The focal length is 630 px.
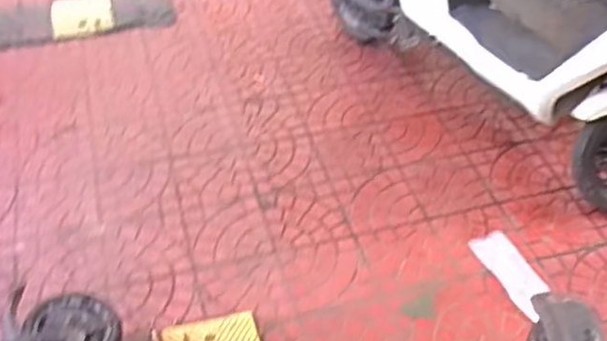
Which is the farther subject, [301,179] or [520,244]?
[301,179]

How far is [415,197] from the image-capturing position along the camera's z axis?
2039 mm

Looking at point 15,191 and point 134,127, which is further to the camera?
point 134,127

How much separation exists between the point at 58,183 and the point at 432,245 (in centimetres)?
121.9

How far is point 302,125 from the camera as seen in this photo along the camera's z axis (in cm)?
233.5

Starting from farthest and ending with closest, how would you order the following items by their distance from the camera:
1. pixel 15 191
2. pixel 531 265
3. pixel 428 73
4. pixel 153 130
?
pixel 428 73, pixel 153 130, pixel 15 191, pixel 531 265

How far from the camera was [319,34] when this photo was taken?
2742 millimetres

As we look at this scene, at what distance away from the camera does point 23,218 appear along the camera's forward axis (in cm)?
198.1

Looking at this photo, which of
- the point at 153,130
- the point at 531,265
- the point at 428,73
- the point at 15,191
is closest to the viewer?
the point at 531,265

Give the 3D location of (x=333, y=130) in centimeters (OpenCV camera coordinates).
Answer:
(10.9, -13.9, 230.2)

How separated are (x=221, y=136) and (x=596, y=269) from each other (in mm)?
1305

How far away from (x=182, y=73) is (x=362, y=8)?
2.476 feet

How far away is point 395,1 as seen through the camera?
2409 millimetres

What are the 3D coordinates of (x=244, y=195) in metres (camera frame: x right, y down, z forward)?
(-0.189, 0.084, 2.069)

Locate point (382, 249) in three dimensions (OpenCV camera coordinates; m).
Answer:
(0.240, 0.240, 1.900)

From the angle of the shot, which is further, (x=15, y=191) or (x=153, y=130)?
(x=153, y=130)

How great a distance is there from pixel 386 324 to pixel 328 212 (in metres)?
0.46

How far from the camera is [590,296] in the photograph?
1748mm

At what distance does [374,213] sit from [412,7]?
2.658ft

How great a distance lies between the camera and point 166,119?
2324 millimetres

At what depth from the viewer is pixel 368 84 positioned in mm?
2501

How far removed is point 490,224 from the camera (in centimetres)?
196.4

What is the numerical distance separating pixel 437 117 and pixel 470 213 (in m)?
0.49
